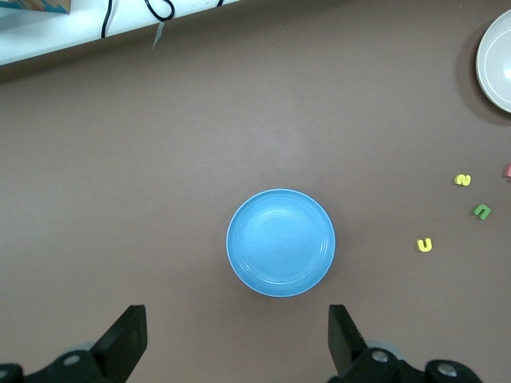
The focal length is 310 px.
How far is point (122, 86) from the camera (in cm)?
58.4
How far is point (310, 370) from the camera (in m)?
0.58
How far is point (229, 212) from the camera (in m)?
0.58
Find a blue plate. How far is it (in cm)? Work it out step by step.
Position in the image: (281, 235)
Opposite edges: (226, 242), (334, 242)
Span in pixels = 334 − 226 = 108 px
True span ≈ 19.6 cm
Distance from the camera = focal length × true span / span in pixels = 310 × 19.6 / 108 = 56.3 cm
